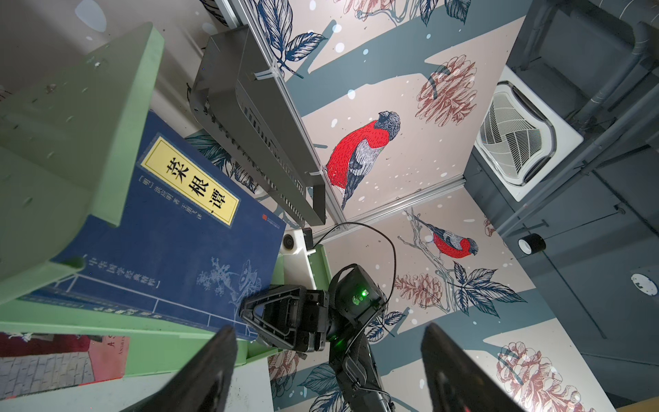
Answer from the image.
1. Seen through the front of a slide of this image, which side holds the angled navy book, left or right?
1. left
2. right
1
2. Suppose the robot wants the angled navy book dead centre in its view. Should it rotate the camera right or left?
1. left
2. right
1
